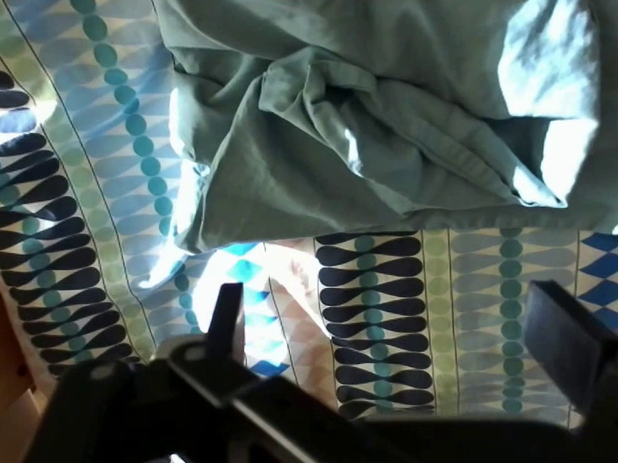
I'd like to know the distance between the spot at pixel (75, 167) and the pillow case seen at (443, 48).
11.8 inches.

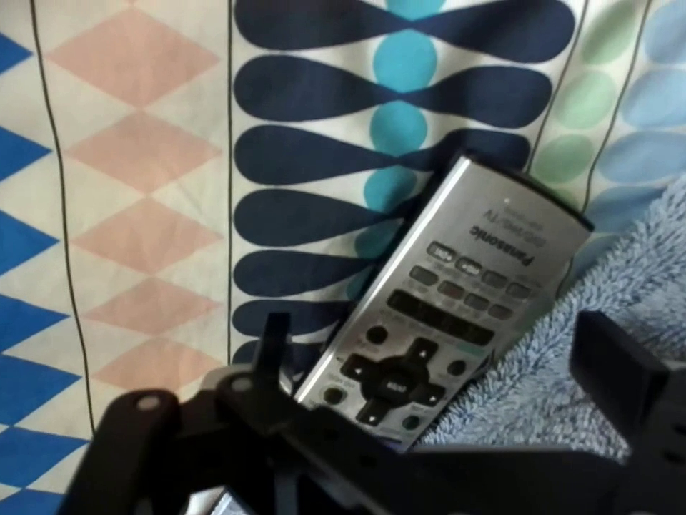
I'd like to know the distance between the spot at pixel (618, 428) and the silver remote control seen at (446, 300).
2.3 inches.

